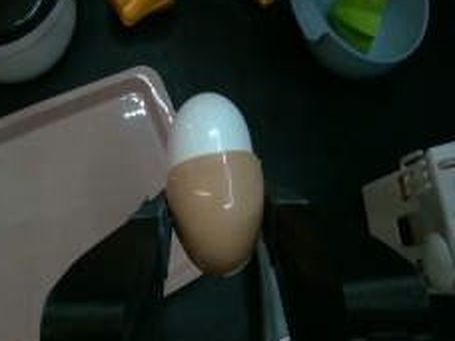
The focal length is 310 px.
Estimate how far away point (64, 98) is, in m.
0.261
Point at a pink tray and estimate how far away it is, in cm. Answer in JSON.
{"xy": [56, 178], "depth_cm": 25.3}
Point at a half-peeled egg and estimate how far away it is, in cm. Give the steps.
Location: (216, 182)
Opposite edges: (166, 183), (262, 183)
Size in pixels = 262 - 166 = 96 px
Actual size: about 3.7 cm
Distance from the camera = focal length * actual size / size in pixels = 310 * 3.7 / 96 = 11.9 cm
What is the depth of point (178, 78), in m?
0.290
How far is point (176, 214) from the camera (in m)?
0.119
